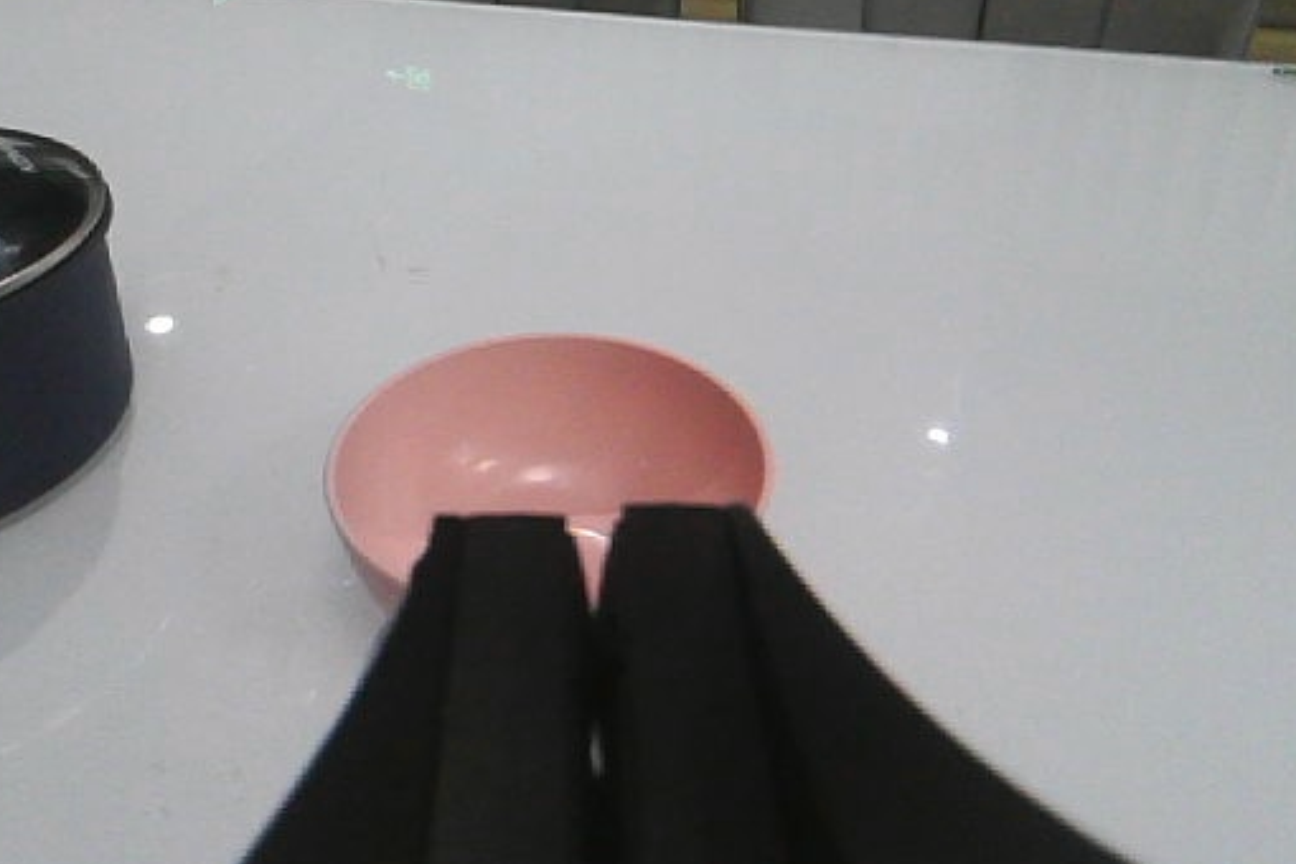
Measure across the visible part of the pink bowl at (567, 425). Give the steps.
Physical size: about 13.6 cm
Opposite edges: (326, 476), (767, 454)
Size in pixels = sqrt((767 - 326)^2 + (476 - 454)^2) = 442 px
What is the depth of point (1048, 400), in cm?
50.2
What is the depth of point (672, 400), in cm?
42.3
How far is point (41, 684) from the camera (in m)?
0.38
